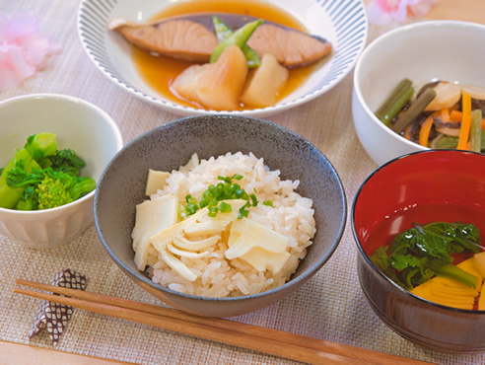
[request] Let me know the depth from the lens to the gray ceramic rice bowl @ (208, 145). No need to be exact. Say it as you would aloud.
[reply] Sixteen inches.
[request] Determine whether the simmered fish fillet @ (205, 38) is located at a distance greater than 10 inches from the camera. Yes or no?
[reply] Yes.
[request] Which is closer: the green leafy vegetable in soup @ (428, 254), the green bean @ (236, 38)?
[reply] The green leafy vegetable in soup.
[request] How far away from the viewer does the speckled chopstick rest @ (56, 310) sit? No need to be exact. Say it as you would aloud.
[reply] Fifteen inches.
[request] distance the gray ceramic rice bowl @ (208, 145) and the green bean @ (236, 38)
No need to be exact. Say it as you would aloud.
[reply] Five inches.
